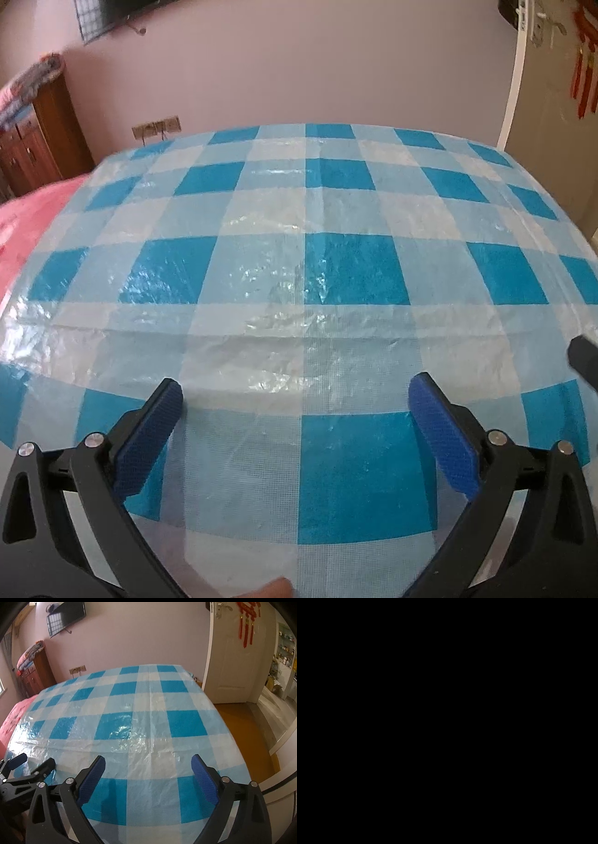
**Question:** What distance is the white door @ column 234, row 658 from the camera at in centimetres? Answer in JSON.
**Answer:** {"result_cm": 67.3}

**Question:** Say the depth of the orange floor @ column 247, row 736. Use centimetres. Answer in JSON.
**Answer:** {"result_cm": 81.6}

**Question:** Now find how far the orange floor @ column 247, row 736 is from the surface at column 131, row 713. Use centimetres. Answer in JSON.
**Answer:** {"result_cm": 117.8}

**Question:** I need to know: is the surface at column 131, row 713 over 40 centimeters from the camera? Answer in JSON.
**Answer:** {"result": false}

**Question:** distance the white door @ column 234, row 658 and the surface at column 145, row 700
Use centimetres. Answer in JSON.
**Answer:** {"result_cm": 104.8}

**Question:** what is distance of the surface at column 155, row 732 to the camera
Use centimetres. Answer in JSON.
**Answer:** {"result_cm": 15.8}

**Question:** Tell me the distance from the camera to the surface at column 223, row 681. Use centimetres. Answer in JSON.
**Answer:** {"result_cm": 87.1}

**Question:** What's the z-distance of the surface at column 145, row 700 from the camera in centimetres? Answer in JSON.
**Answer:** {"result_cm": 20.5}

